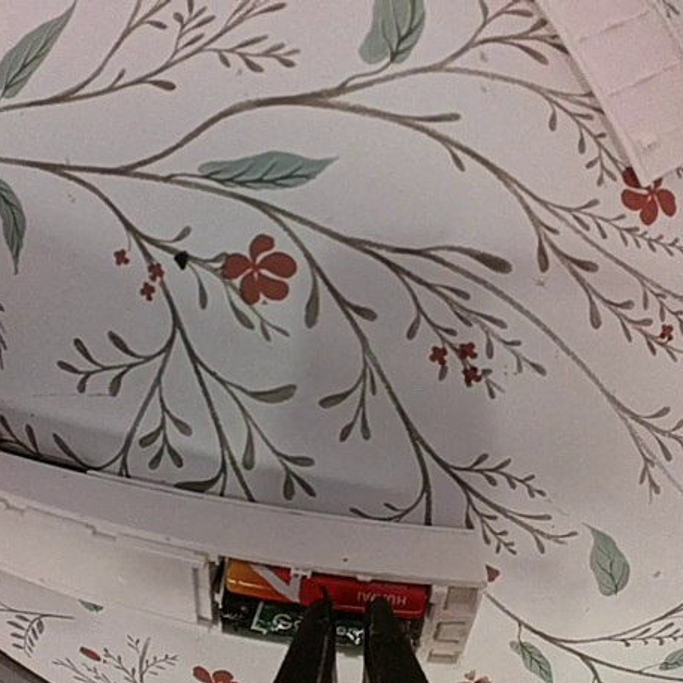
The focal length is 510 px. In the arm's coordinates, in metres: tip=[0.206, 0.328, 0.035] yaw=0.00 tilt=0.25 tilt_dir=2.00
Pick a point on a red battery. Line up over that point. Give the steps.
Red battery: at (271, 583)
Going straight down, the gripper lands at: (350, 600)
Error right in the image ≈ -0.016 m
Error up in the image ≈ 0.004 m
Image right, in the arm's axes = (cos(yaw), sin(yaw)) = (cos(0.00), sin(0.00)) = (1.000, 0.000)
Image up, in the arm's axes = (-sin(yaw), cos(yaw)) = (0.000, 1.000)
Move = error right × image right + error up × image up = -0.016 × (1.000, 0.000) + 0.004 × (0.000, 1.000) = (-0.016, 0.004) m
Goal = tip + move = (0.206, 0.328) + (-0.016, 0.004) = (0.190, 0.332) m
Length of the move = √((-0.016)² + 0.004²) = 0.016 m
Lined up already (within 0.02 m)? 0.016 < 0.02, so yes
